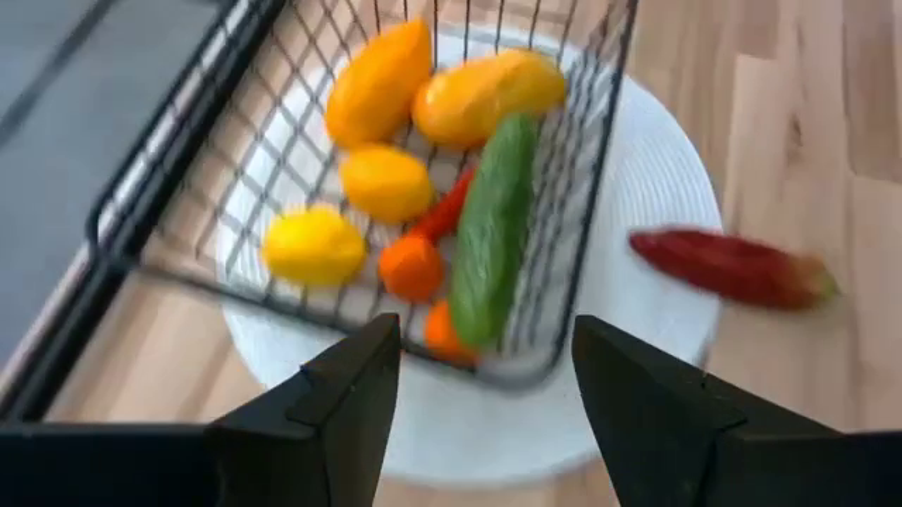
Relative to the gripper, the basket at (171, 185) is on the left.
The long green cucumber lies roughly 0.164m from the fingertips.
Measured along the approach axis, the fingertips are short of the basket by 0.240m.
